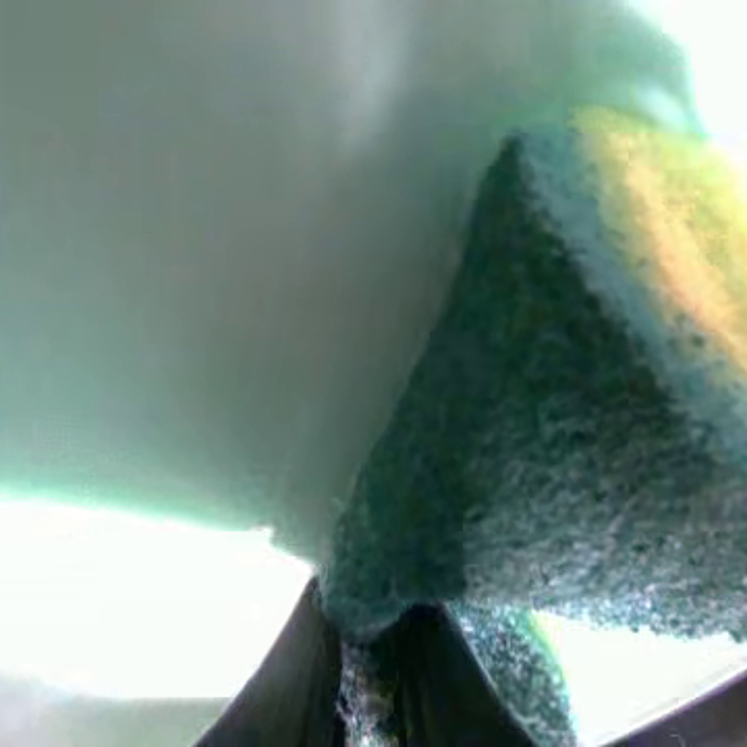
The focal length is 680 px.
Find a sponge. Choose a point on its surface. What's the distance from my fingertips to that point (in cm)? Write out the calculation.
Where the fingertips would meet: at (361, 612), depth ≈ 9.5 cm
Sponge: at (619, 476), depth ≈ 10.0 cm
Ahead = object depth - fingertip depth = 10.0 - 9.5 = 0.5 cm
Right of the fingertips ≈ 3.8 cm
Down from the fingertips ≈ -1.9 cm
Distance = √(ahead² + right² + down²) = √(0.5² + 3.8² + (-1.9)²) = 4.3 cm
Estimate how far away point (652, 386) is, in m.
0.094
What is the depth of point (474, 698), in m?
0.062
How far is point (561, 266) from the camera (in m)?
0.089
